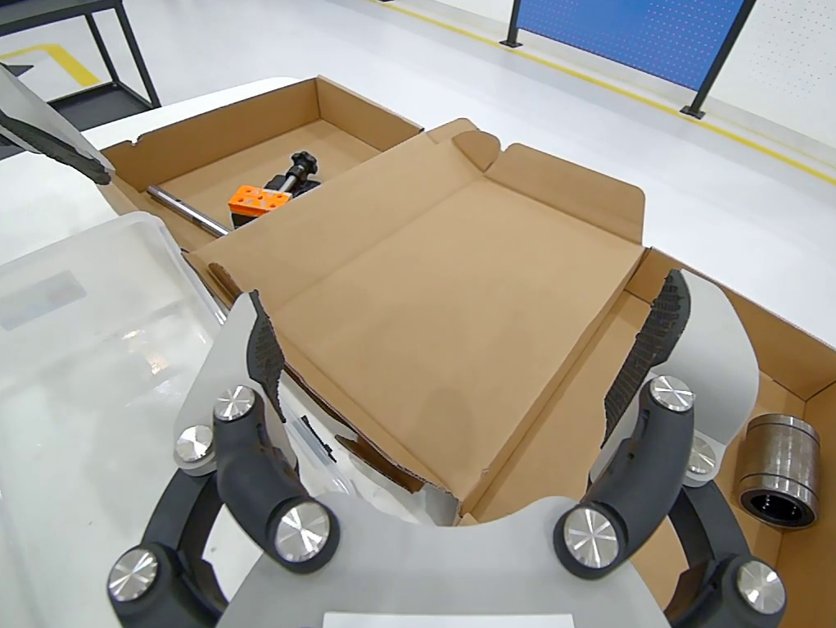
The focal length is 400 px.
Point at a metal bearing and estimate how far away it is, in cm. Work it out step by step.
Pixel: (780, 471)
Edges: (776, 527), (778, 414)
Size in the image = √((778 - 776)² + (527 - 414)²) = 113 px
True size ≈ 8.3 cm
Distance from the camera = focal length × true size / size in the image = 400 × 8.3 / 113 = 29.4 cm
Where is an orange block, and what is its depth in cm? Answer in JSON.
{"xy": [259, 200], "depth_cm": 40.7}
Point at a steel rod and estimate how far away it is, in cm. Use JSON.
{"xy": [184, 209], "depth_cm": 44.5}
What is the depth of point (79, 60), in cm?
229.2
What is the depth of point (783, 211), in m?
1.787
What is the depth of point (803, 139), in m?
2.144
